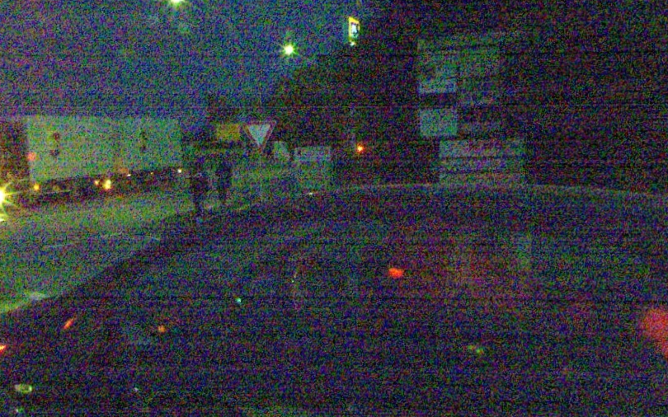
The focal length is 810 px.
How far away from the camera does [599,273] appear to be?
7.77 feet

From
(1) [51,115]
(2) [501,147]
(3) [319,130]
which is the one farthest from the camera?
(3) [319,130]

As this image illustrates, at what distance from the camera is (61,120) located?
118 ft

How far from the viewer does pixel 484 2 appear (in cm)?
2572

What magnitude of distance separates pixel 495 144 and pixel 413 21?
4.75 metres

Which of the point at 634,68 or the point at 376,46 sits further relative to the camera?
the point at 376,46

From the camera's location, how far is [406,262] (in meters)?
2.49

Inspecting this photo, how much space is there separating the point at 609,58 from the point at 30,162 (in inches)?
903

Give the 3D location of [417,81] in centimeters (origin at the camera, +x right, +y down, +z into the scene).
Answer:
(255, -387, 2636)

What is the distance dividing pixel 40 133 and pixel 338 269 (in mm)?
34104

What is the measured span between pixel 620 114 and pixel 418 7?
8.89m

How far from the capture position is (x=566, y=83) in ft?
77.9

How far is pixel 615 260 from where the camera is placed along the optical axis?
2403 mm

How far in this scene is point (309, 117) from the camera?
56412 mm

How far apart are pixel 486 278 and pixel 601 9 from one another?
21123mm

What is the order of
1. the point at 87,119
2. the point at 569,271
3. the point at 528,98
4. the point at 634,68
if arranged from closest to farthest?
the point at 569,271 < the point at 528,98 < the point at 634,68 < the point at 87,119

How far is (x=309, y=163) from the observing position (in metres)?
28.7

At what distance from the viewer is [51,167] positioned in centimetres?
3497

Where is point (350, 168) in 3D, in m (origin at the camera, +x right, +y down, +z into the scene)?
(0.81, -2.30, 49.17)

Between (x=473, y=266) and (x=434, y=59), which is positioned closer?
(x=473, y=266)

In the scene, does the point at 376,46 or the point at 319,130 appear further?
the point at 319,130

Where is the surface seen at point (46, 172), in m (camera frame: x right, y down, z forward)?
(-12.78, -1.53, 34.56)

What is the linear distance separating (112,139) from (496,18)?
71.4ft
